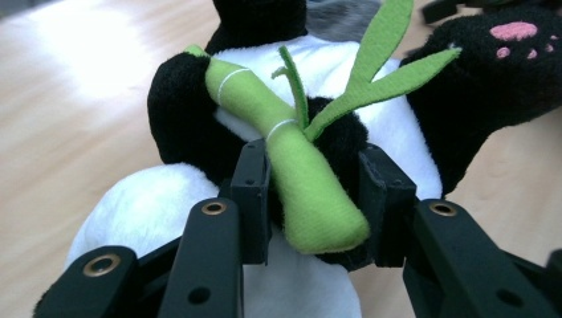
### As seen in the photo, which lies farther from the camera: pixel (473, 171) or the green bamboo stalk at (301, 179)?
Pixel (473, 171).

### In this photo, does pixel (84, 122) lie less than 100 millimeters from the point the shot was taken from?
No.

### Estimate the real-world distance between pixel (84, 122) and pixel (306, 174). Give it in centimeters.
24.4 centimeters.

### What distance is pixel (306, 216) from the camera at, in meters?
0.079 meters.

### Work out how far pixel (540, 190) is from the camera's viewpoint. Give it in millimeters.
251 millimeters.

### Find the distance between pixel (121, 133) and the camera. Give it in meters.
0.246 meters.

